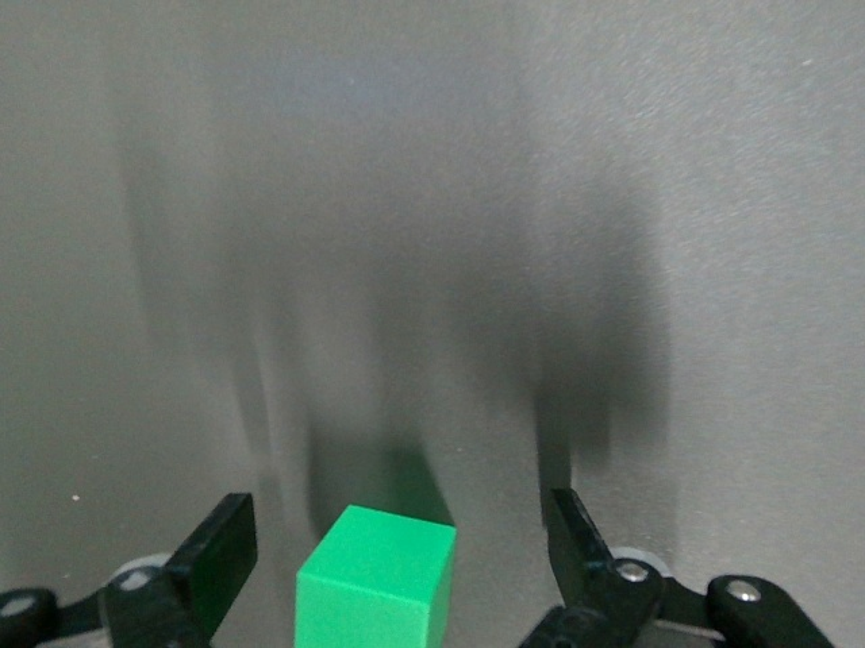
From the camera, how far is the green cube? -> Around 12.7 cm.
